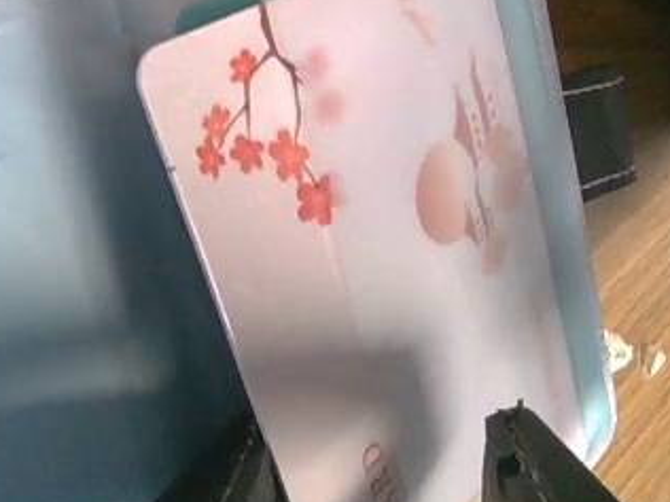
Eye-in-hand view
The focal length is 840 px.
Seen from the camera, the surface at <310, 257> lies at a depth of nine centimetres.
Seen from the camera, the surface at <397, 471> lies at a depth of ten centimetres.
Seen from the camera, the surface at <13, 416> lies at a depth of eight centimetres.
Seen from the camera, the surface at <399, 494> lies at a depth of ten centimetres.
